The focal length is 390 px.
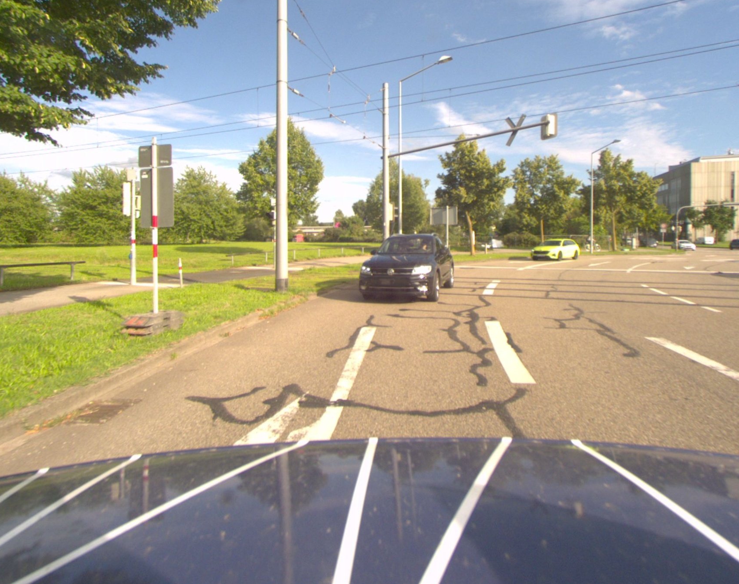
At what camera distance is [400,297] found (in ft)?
36.1

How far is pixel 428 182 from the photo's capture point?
58.3 metres

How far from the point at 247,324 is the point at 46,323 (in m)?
3.90

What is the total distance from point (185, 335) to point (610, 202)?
46080 mm

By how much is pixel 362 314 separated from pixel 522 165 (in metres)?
33.6

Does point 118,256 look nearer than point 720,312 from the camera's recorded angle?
No

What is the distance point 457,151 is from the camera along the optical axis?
91.8 feet

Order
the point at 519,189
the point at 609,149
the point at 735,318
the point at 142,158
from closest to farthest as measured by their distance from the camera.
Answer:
the point at 142,158, the point at 735,318, the point at 519,189, the point at 609,149

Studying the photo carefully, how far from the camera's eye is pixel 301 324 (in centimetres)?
783

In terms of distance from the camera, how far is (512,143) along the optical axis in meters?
14.8

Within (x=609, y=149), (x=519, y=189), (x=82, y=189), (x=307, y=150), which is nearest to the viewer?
(x=307, y=150)

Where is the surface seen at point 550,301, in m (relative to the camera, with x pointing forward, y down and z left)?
(9.87, 0.22, -4.53)

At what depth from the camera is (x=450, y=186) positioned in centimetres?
2943

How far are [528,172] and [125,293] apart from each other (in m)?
34.7

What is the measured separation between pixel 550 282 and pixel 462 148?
16.9 meters

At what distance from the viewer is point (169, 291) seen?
12.6 m

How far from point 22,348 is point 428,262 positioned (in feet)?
25.3

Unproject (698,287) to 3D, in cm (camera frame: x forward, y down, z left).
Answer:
(1199, -16, -1007)

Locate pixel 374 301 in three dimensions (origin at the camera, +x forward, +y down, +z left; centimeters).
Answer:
(985, 22, -13)

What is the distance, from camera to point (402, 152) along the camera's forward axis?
19.3 m

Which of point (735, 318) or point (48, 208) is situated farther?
point (48, 208)

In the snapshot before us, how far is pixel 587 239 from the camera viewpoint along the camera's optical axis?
4408cm

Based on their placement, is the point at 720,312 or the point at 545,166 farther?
the point at 545,166
